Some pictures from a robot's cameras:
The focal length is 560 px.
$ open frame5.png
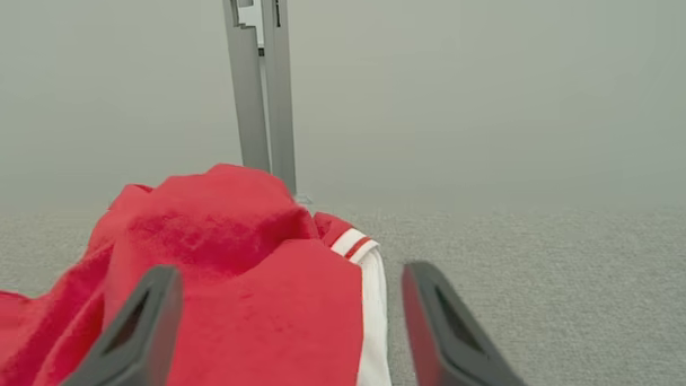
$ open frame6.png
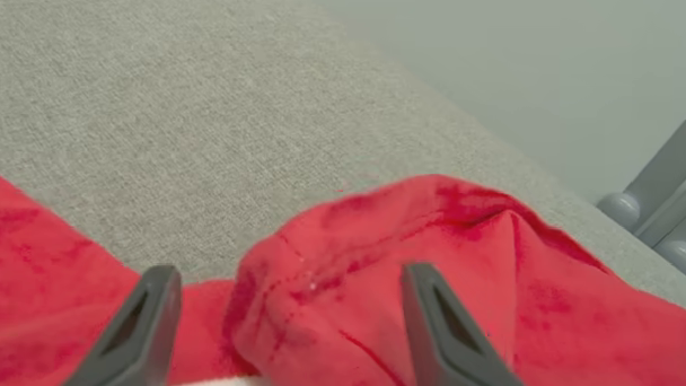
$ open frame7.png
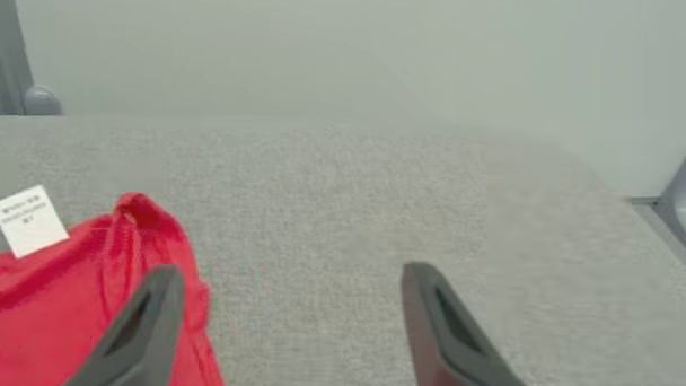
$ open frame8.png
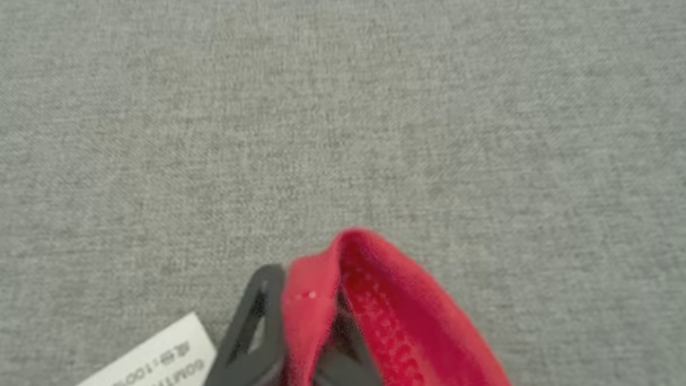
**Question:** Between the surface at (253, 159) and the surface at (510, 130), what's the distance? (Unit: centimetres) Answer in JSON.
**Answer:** {"estimate_cm": 6.5}

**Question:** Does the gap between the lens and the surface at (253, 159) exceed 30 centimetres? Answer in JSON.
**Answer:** {"estimate": false}

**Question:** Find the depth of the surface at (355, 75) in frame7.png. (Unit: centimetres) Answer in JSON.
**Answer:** {"estimate_cm": 70.8}

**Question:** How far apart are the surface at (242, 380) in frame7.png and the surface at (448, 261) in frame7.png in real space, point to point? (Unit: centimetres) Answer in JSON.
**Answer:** {"estimate_cm": 13.7}

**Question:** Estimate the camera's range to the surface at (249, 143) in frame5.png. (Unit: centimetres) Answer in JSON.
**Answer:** {"estimate_cm": 76.6}

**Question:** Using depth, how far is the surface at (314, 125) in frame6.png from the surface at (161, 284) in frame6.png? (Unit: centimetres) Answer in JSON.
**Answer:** {"estimate_cm": 18.2}

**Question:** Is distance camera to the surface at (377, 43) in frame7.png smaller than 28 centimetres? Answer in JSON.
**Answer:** {"estimate": false}

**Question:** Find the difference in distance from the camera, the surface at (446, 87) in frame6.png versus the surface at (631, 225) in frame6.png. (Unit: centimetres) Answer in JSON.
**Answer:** {"estimate_cm": 9.4}

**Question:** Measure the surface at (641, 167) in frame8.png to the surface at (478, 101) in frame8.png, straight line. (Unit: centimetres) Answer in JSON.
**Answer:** {"estimate_cm": 4.1}

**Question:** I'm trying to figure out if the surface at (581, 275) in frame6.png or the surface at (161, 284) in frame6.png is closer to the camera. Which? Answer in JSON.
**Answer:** {"estimate": "surface at (161, 284) in frame6.png"}

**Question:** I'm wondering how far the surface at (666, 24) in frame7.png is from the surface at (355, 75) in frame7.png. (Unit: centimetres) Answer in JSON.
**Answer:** {"estimate_cm": 38.6}

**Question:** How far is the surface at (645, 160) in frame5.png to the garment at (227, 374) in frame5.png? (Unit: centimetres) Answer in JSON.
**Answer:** {"estimate_cm": 70.0}

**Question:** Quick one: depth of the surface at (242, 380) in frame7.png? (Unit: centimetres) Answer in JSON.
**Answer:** {"estimate_cm": 22.4}

